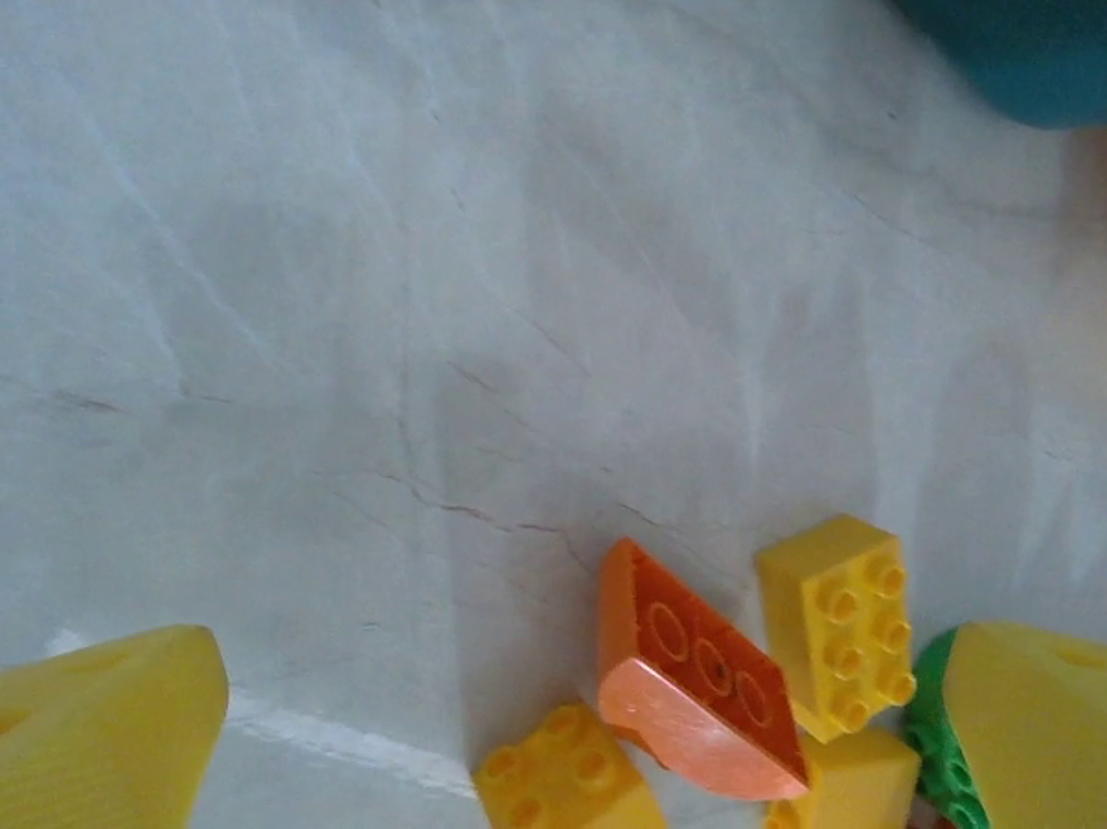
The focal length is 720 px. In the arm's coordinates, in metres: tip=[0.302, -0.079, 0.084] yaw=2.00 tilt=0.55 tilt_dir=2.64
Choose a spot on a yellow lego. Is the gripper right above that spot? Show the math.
Yellow lego: pixel (832, 579)
Going straight down, the gripper lands at: (441, 519)
Offset right in the image ≈ 0.090 m
Offset up in the image ≈ -0.022 m
Image right, in the arm's axes = (cos(yaw), sin(yaw)) = (cos(2.00), sin(2.00)) = (-0.416, 0.909)
Image up, in the arm's axes = (-sin(yaw), cos(yaw)) = (-0.909, -0.416)
Move = offset right · image right + offset up · image up = 0.090 · (-0.416, 0.909) + (-0.022) · (-0.909, -0.416) = (-0.017, 0.091) m
Goal = tip + move = (0.302, -0.079) + (-0.017, 0.091) = (0.285, 0.012) m
Distance to move = √((-0.017)² + 0.091²) = 0.093 m
Lined up (within 0.02 m)? 0.093 ≥ 0.02, so no
